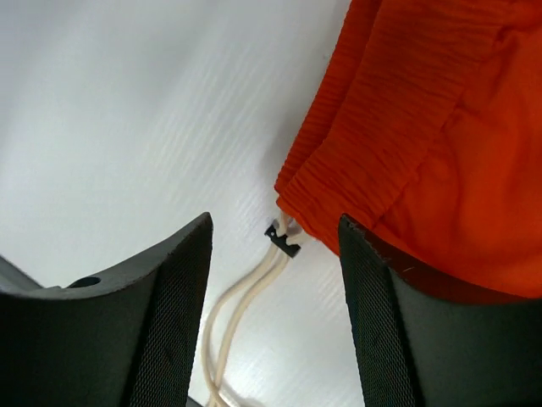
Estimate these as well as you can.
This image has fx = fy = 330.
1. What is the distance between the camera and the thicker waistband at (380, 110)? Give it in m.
0.168
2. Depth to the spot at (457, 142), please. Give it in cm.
16.6
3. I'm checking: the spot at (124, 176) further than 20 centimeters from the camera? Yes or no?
Yes
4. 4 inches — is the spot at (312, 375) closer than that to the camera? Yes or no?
No
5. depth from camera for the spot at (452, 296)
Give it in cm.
6.6
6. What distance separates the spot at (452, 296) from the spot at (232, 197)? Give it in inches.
7.0
